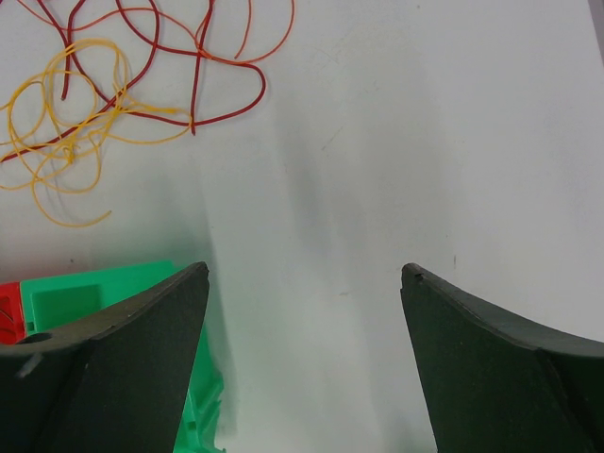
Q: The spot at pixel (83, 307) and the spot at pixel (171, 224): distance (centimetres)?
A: 10.1 centimetres
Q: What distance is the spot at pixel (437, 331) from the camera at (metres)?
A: 0.108 metres
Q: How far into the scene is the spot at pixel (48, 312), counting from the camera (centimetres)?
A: 28.2 centimetres
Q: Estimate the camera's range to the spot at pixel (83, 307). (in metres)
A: 0.309 metres
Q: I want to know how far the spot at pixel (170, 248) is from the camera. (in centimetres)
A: 34.9 centimetres
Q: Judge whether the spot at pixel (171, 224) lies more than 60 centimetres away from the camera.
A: Nope
